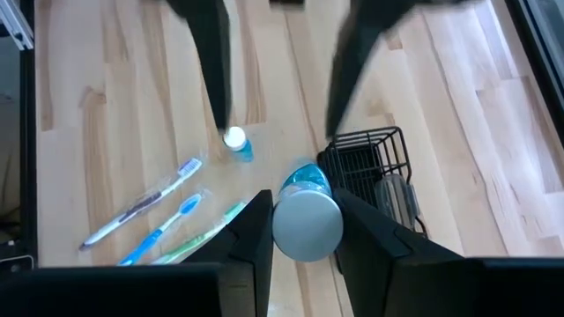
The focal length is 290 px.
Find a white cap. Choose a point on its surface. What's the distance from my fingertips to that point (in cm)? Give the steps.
Where the fingertips would meet: at (308, 205), depth ≈ 10.9 cm
White cap: at (233, 136), depth ≈ 30.3 cm
Ahead = object depth - fingertip depth = 30.3 - 10.9 = 19.4 cm
Right of the fingertips ≈ -5.9 cm
Down from the fingertips ≈ -3.9 cm
Straight-line distance = sqrt(ahead^2 + right^2 + down^2) = sqrt(19.4^2 + (-5.9)^2 + (-3.9)^2) = 20.6 cm
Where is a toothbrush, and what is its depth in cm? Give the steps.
Pixel: (189, 168)
Opposite edges: (85, 249), (199, 161)
Span in pixels = sqrt((199 - 85)^2 + (249 - 161)^2) = 144 px
Physical span ≈ 18.1 cm
Distance from the camera = focal length * physical span / span in pixels = 290 * 18.1 / 144 = 36.5 cm
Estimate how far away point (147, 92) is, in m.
0.405
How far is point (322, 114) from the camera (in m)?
0.404
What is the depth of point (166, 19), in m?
0.429
